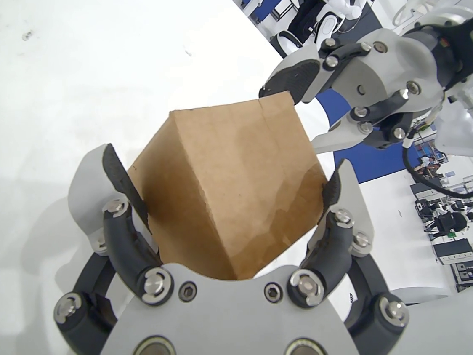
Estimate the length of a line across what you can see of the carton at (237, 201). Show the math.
Real span ≈ 7.8 cm
Opposite edges: (200, 108), (263, 267)
Apparent span = √((263 − 200)² + (267 − 108)²) = 171 px
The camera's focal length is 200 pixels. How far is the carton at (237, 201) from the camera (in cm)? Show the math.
Depth = focal length × real span / apparent span = 200 × 7.8 / 171 = 9.1 cm
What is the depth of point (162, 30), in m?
0.241
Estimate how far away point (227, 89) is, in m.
0.279
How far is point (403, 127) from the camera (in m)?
0.133
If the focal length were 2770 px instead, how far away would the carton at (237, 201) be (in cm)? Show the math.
Depth = focal length × real span / apparent span = 2770 × 7.8 / 171 = 126.4 cm
